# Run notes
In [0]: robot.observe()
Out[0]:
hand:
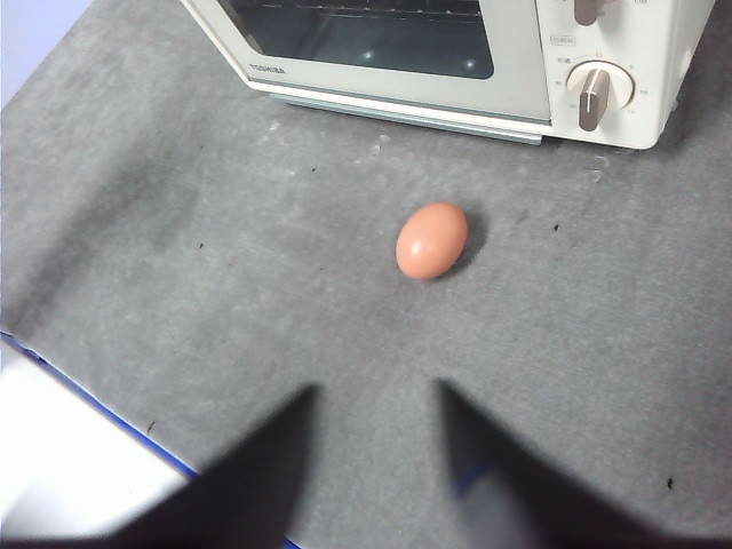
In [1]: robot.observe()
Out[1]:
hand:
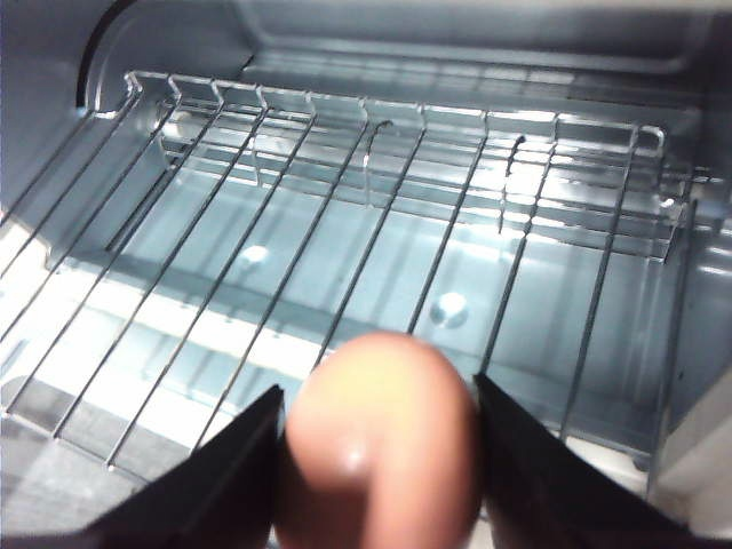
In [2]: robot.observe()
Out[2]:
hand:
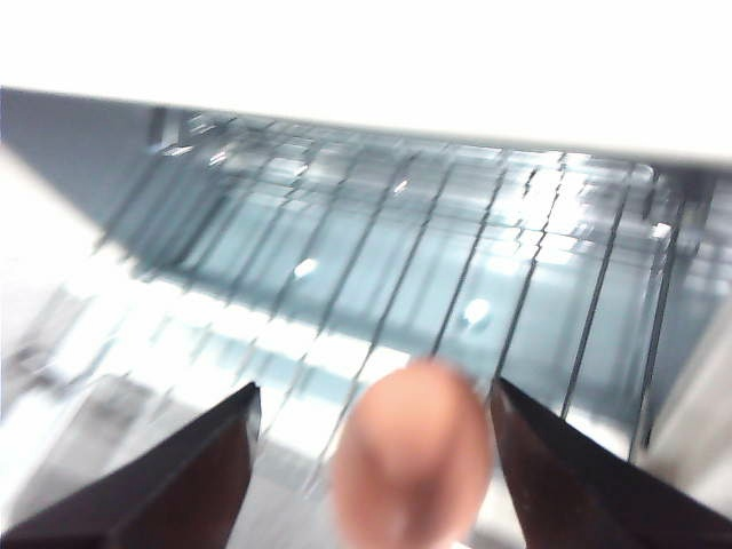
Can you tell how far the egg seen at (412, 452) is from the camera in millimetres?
127 millimetres
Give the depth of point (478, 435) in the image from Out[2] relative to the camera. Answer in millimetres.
130 millimetres
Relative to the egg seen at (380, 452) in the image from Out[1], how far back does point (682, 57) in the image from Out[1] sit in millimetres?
168 millimetres
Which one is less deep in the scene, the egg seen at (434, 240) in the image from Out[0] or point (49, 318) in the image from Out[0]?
the egg seen at (434, 240) in the image from Out[0]
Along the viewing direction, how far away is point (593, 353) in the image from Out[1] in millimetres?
207 millimetres
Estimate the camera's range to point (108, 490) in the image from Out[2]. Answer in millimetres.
77 millimetres
